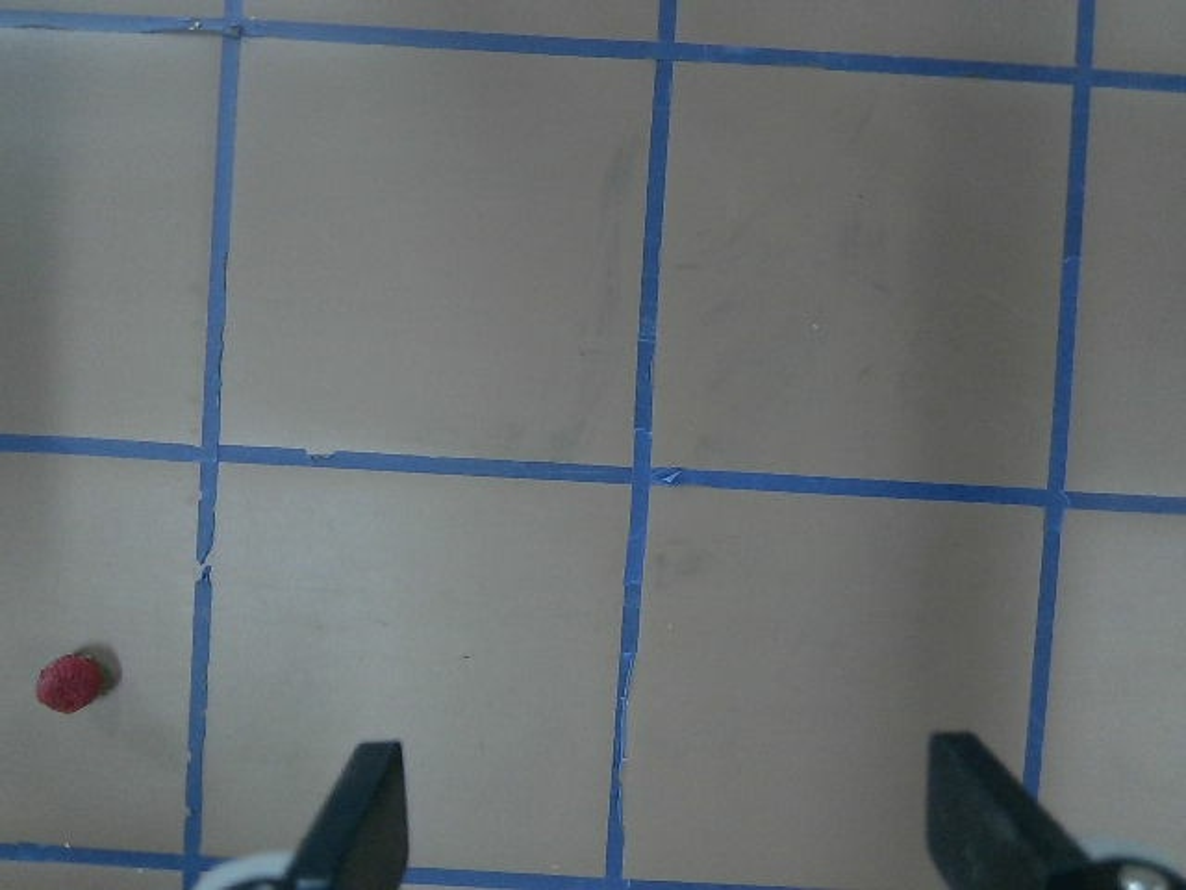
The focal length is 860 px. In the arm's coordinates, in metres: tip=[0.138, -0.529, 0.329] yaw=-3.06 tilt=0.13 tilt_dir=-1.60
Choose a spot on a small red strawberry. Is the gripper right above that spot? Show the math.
Small red strawberry: pixel (71, 681)
Going straight down, the gripper lands at: (615, 566)
Gap right in the picture ≈ -0.301 m
Gap up in the picture ≈ -0.054 m
Picture right, in the arm's axes = (cos(yaw), sin(yaw)) = (cos(-3.06), sin(-3.06)) = (-0.997, -0.082)
Picture up, in the arm's axes = (-sin(yaw), cos(yaw)) = (0.082, -0.997)
Move = gap right · picture right + gap up · picture up = -0.301 · (-0.997, -0.082) + (-0.054) · (0.082, -0.997) = (0.296, 0.079) m
Goal = tip + move = (0.138, -0.529) + (0.296, 0.079) = (0.434, -0.450) m
Length of the move = √(0.296² + 0.079²) = 0.306 m
Lined up (within 0.02 m)? 0.306 ≥ 0.02, so no
